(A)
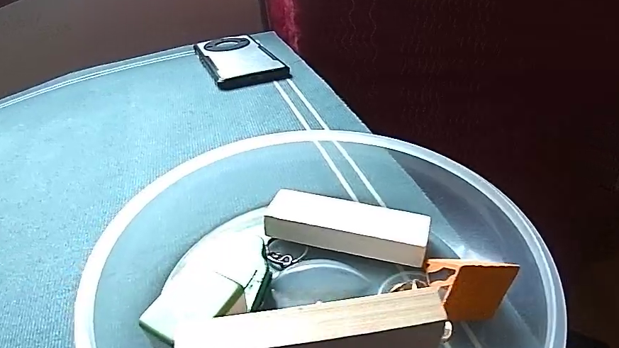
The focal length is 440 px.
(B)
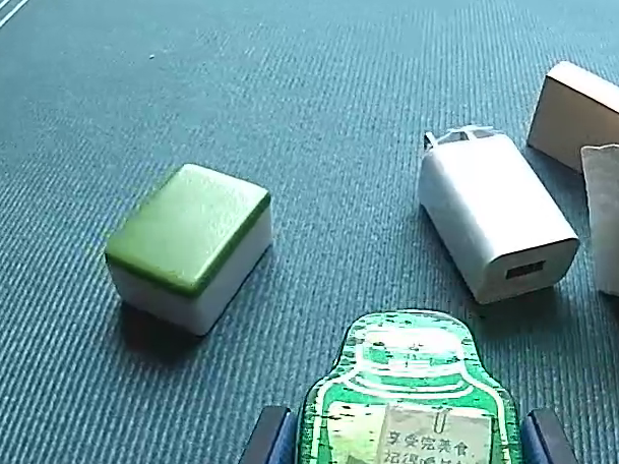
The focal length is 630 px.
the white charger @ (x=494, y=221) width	3 cm
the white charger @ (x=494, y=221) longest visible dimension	5 cm
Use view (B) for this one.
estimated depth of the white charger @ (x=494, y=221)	16 cm
